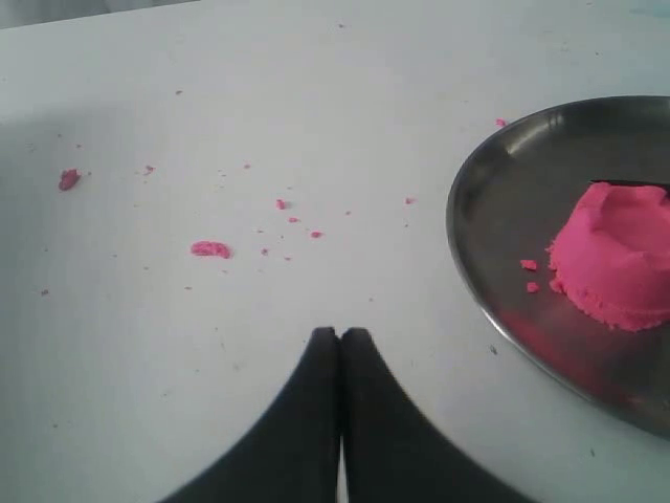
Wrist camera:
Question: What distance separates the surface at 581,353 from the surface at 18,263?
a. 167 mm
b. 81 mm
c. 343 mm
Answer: c

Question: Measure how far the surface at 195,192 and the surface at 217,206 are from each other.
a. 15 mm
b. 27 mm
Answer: b

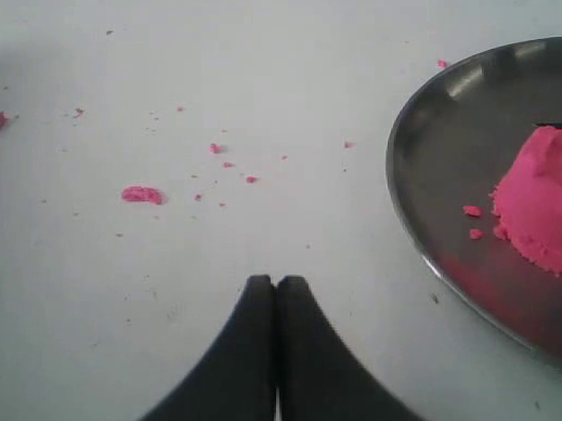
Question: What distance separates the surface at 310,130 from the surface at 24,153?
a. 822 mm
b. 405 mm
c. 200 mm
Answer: c

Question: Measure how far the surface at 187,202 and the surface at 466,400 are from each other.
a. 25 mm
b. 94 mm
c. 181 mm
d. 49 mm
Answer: c

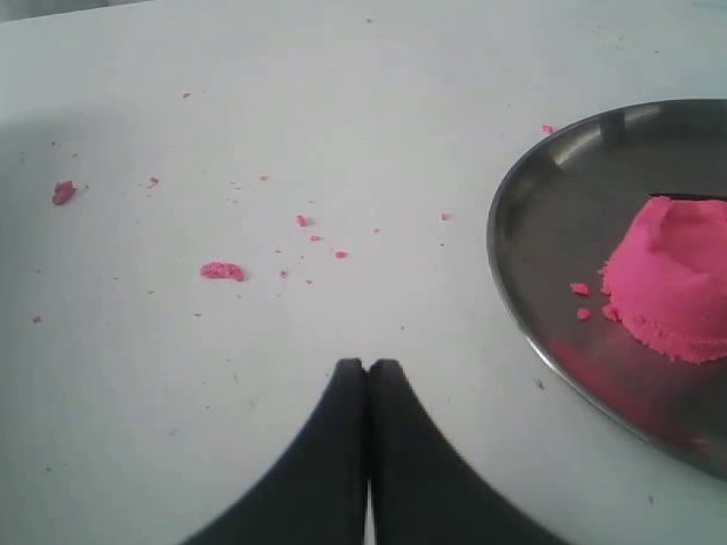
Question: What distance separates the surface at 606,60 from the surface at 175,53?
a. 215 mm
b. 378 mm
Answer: b

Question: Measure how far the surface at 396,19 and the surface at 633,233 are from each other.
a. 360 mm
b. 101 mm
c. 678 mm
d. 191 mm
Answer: a

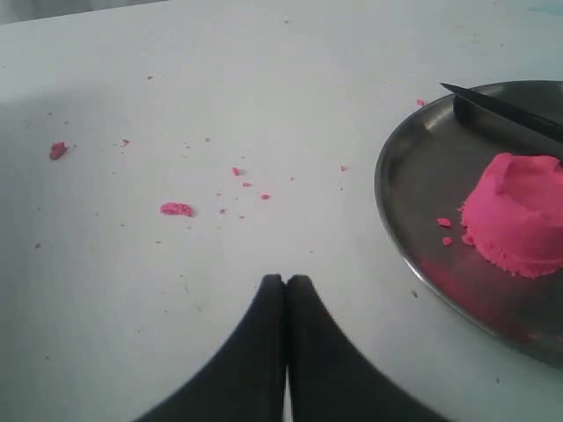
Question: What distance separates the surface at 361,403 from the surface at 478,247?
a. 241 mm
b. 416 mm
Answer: a

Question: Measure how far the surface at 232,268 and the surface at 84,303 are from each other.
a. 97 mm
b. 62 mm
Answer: a

